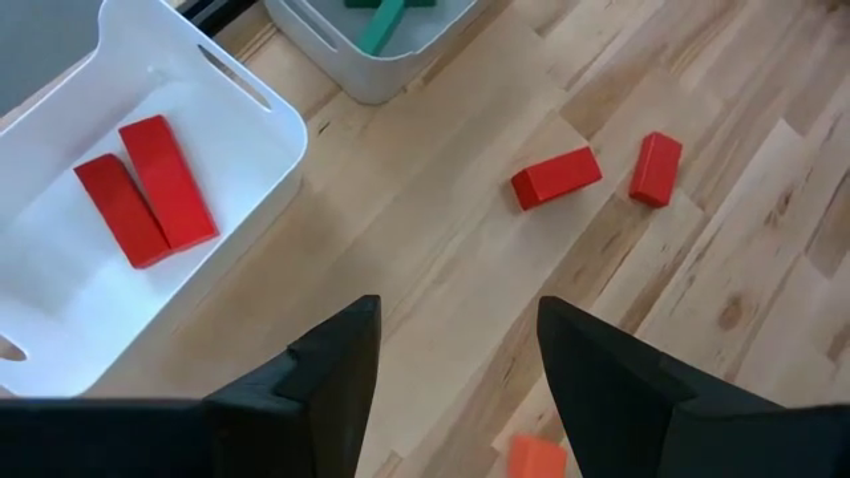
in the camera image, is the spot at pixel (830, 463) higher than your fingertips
no
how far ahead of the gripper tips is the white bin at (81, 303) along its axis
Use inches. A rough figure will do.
6in
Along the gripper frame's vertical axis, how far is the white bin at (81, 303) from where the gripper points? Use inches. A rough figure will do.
3in down
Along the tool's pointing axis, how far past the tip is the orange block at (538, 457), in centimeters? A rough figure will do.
13cm
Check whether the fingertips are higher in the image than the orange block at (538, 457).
yes
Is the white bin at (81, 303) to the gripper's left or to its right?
left
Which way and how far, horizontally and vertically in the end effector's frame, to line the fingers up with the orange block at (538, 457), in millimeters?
67mm to the right, then 187mm down
